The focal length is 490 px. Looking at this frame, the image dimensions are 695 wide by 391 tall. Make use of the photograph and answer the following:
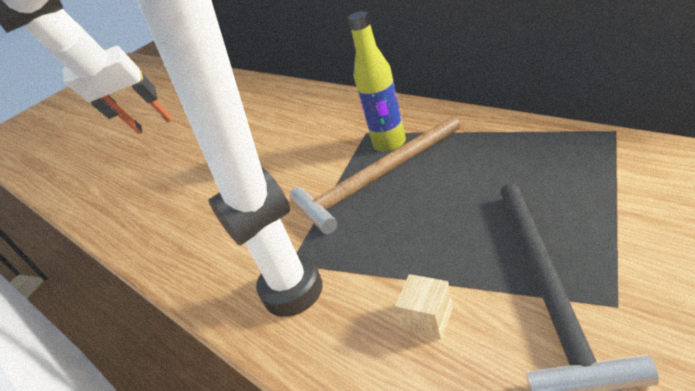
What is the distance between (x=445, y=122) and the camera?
2.727 feet

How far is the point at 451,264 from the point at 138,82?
1.710 ft

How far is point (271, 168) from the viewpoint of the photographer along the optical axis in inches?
35.89

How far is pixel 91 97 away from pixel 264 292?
15.32 inches

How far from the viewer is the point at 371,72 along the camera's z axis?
76.7cm

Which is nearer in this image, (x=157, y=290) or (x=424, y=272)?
(x=424, y=272)

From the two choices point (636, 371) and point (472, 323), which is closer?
point (636, 371)

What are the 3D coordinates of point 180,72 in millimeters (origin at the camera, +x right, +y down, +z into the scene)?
(-128, -94, 376)

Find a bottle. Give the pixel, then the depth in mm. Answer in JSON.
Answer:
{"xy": [375, 88], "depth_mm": 780}

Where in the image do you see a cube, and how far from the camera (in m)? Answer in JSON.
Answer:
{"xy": [424, 306], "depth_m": 0.531}

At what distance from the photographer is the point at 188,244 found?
801 millimetres

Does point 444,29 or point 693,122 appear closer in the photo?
point 693,122

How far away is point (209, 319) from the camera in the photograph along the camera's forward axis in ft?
2.17

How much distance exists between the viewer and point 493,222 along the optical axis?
2.173 feet

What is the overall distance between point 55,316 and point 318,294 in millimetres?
1932

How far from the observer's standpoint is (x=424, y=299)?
538 mm

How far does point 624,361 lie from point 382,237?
13.10 inches

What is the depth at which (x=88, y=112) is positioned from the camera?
138.8cm

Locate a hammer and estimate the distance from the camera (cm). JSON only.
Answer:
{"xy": [568, 323], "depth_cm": 49.5}

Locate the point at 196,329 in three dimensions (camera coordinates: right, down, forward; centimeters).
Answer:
(-20.1, 17.8, 65.5)
